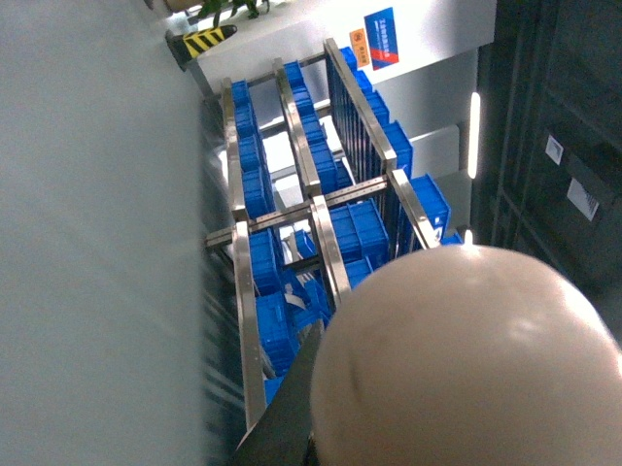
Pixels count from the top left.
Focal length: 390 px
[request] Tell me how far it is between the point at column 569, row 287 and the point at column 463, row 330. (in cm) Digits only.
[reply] 2.9
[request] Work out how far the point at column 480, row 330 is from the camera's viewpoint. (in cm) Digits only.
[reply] 7.6
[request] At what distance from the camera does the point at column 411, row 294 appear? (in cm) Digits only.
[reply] 8.5
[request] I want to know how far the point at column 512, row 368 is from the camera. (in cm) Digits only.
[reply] 7.2
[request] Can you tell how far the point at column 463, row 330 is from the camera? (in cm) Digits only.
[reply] 7.7
